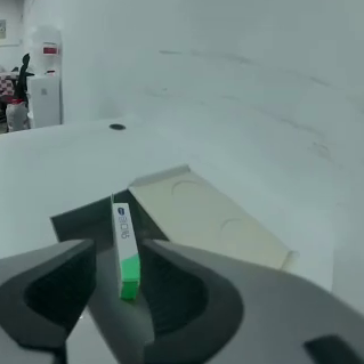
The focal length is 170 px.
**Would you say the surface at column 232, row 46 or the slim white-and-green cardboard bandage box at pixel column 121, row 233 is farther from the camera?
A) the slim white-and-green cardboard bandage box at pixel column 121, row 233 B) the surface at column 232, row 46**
B

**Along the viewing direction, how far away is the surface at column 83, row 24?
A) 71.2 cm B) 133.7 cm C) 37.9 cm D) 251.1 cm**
A

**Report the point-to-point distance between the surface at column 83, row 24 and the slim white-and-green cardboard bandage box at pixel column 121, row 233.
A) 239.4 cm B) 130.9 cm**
B

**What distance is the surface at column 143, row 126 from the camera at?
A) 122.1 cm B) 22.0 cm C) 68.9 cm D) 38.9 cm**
C

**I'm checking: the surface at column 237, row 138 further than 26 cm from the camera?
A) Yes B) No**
A

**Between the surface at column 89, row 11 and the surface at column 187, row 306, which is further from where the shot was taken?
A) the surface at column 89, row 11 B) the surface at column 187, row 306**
A

